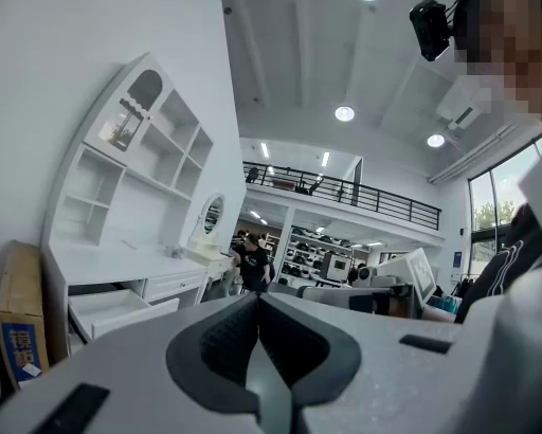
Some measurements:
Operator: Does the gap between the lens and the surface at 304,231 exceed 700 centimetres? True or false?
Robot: False.
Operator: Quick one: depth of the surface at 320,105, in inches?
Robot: The depth is 180.1 inches.
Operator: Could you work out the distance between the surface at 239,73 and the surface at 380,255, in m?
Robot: It comes to 8.544 metres.
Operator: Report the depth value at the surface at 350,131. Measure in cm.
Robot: The surface at 350,131 sits about 497.9 centimetres away.
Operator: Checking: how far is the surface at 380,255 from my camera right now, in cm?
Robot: It's about 613.4 centimetres away.
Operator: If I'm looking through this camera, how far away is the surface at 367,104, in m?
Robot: 4.042 metres from the camera.
